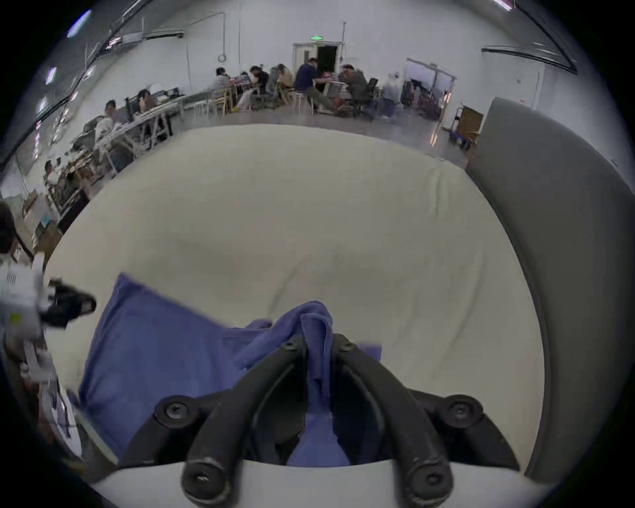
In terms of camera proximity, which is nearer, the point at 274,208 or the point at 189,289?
the point at 189,289

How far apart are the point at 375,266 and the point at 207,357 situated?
33.0cm

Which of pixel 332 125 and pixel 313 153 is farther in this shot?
pixel 332 125

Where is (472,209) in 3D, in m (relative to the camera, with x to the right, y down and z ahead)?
(0.572, -0.163, 0.525)

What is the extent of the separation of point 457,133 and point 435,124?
2.051 metres

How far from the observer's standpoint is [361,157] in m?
0.659

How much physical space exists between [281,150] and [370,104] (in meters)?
3.873

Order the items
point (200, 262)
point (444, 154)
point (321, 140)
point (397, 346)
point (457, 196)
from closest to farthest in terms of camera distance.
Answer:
point (397, 346), point (200, 262), point (457, 196), point (321, 140), point (444, 154)

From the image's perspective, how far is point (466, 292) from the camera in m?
0.317

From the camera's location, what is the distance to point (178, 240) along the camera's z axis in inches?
13.87

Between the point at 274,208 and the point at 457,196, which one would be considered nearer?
the point at 274,208

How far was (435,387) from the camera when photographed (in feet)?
0.683

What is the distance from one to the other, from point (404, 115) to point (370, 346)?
663.9 centimetres

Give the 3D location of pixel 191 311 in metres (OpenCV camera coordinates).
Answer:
(-0.213, 0.098, 0.263)

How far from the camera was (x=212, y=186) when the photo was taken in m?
0.484

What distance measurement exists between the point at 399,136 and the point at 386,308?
3.577 metres

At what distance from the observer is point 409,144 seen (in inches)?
99.83

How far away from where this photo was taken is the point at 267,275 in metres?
0.319

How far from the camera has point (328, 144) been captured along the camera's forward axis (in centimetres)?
72.5

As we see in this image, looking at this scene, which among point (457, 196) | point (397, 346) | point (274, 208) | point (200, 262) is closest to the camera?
point (397, 346)

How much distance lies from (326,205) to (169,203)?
46.3 cm

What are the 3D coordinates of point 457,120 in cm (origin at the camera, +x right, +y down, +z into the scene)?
(372.5, -354.4, 319.2)

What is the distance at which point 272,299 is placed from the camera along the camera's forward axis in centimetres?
29.3
